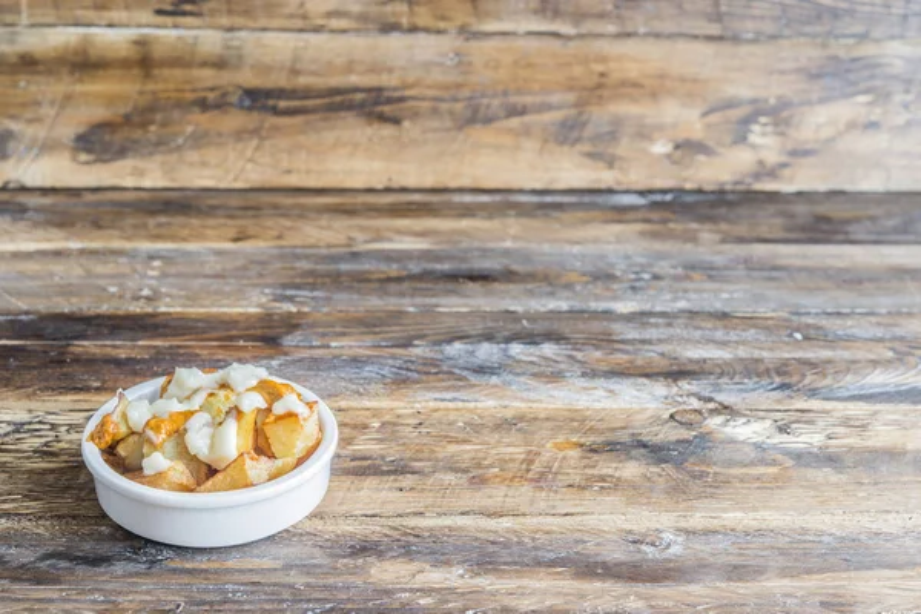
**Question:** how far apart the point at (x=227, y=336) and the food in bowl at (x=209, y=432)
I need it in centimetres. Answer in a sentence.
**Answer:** Measured in 3D, the distance from the point at (x=227, y=336) to the food in bowl at (x=209, y=432) is 32 cm.

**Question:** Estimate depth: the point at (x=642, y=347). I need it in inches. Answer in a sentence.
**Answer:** In camera coordinates, the point at (x=642, y=347) has a depth of 52 in.

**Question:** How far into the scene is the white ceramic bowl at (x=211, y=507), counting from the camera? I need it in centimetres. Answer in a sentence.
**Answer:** The depth of the white ceramic bowl at (x=211, y=507) is 99 cm.

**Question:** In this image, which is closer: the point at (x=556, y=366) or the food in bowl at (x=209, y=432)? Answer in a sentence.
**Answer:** Checking the point at (x=556, y=366) against the food in bowl at (x=209, y=432), the one with less depth is the food in bowl at (x=209, y=432).

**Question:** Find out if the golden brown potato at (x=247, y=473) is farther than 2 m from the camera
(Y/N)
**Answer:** N

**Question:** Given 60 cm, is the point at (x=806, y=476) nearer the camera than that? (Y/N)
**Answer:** N

